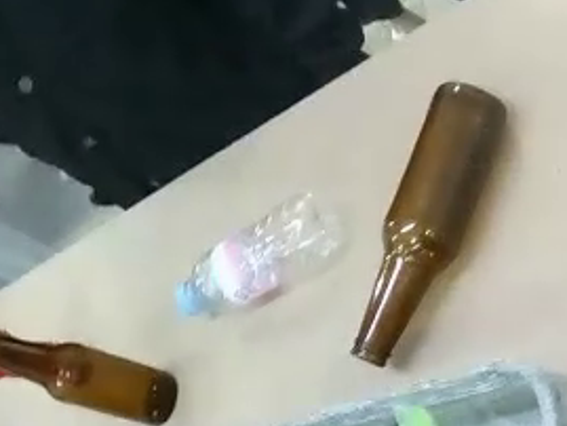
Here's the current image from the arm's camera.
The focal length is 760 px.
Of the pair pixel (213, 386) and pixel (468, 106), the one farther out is pixel (213, 386).
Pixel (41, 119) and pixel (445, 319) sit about 0.53 m from each other.
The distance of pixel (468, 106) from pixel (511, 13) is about 0.11 m.
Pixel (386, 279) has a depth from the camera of 0.51 m.
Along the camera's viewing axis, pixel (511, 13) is 0.56 m out.
